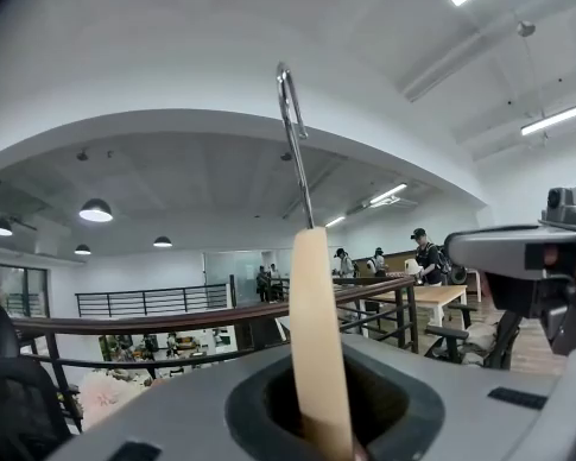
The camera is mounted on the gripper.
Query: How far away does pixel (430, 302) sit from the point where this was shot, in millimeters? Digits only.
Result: 1283
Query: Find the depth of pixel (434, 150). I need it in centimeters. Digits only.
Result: 195.5
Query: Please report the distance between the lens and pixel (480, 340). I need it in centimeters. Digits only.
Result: 57.7
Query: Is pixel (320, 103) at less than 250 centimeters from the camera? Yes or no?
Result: Yes.
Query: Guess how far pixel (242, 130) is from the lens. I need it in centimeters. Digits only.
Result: 124.2
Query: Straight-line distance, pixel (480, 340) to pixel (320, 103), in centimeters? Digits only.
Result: 212.3
